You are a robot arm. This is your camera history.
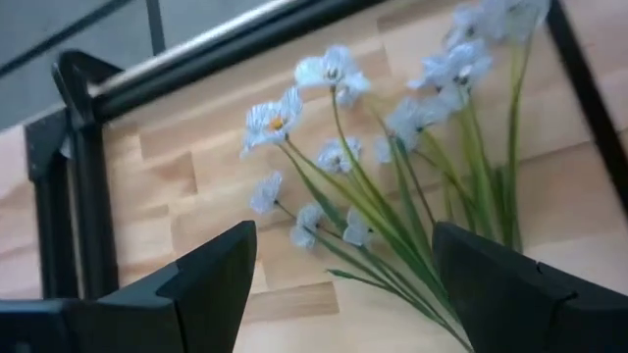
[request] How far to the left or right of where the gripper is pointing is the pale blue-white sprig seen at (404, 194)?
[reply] Right 4.8 centimeters
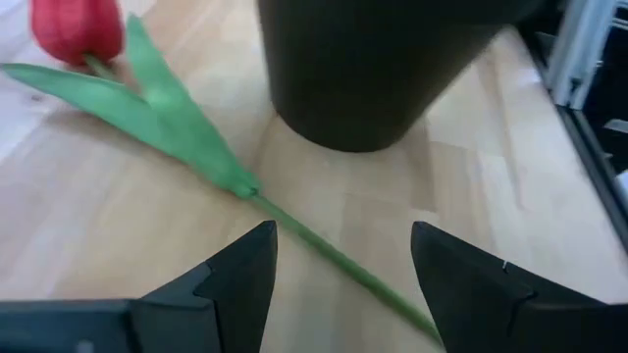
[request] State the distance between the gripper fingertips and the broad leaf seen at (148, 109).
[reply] 9.6 centimeters
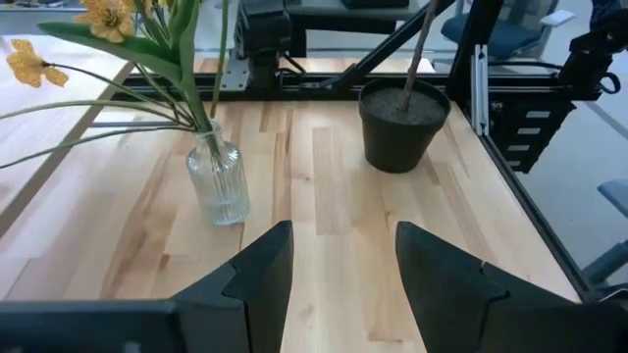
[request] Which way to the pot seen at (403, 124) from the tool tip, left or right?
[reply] Right
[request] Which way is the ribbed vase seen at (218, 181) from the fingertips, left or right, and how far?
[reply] Left 11.7 centimeters
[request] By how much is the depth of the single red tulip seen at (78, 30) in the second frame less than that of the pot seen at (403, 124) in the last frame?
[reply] 25.7 centimeters
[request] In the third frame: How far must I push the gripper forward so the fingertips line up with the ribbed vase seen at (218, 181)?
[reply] 22.5 centimeters
